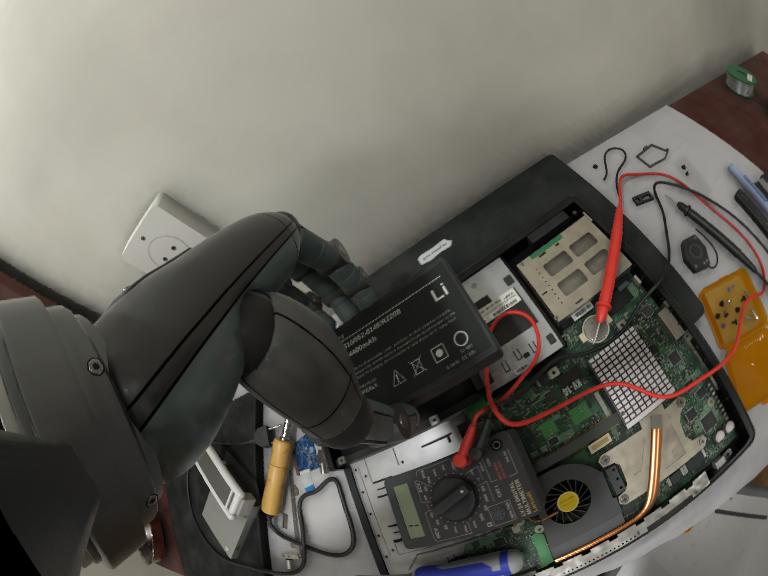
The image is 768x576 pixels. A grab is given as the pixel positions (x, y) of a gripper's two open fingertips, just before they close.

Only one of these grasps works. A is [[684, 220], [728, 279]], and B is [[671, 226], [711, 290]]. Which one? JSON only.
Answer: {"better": "B", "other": "slips"}

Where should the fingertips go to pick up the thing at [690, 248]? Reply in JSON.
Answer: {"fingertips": [[683, 229], [706, 283]]}

